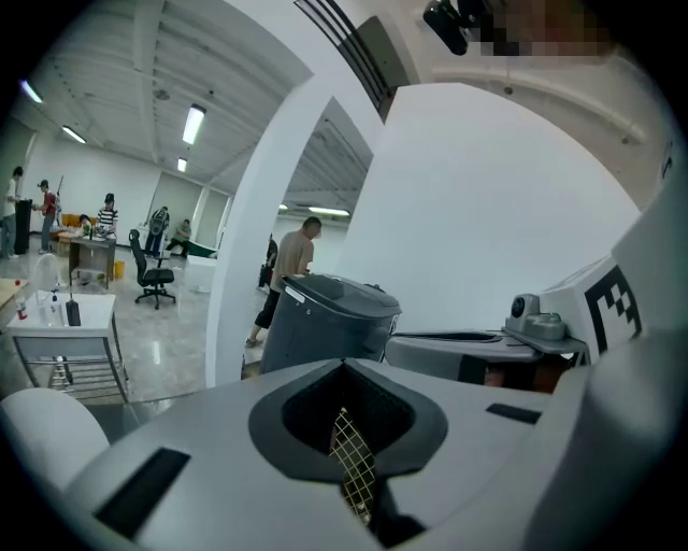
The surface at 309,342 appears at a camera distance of 25.3in.
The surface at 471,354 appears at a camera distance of 2.9in.
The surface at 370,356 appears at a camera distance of 25.5in.
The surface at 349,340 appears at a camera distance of 23.7in.
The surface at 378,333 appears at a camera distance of 25.8in.
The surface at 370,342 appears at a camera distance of 24.9in.
